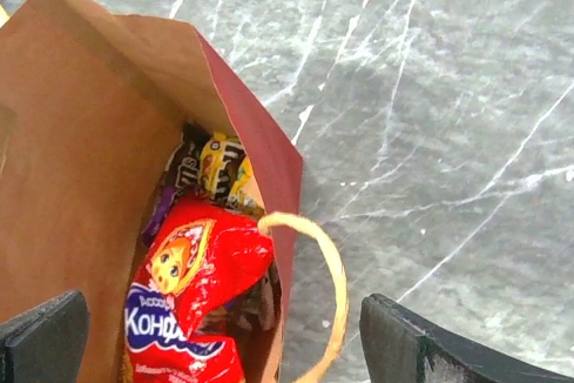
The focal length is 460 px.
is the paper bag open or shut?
Open at the top
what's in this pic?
An open paper gift bag with candy packets inside, sitting on a grey marble-look surface between two dark gripper fingers.
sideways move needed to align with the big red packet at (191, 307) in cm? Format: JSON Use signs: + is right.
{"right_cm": -3.1}
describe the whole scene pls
A paper bag, red outside and plain brown inside, stands open on a grey surface with white marble veins, with a pale rope handle curving out from its side. Inside are a shiny red packet with a cartoon girl's face and several other sweets, including a yellow one. Dark gripper fingers show at the lower left and lower right edges.
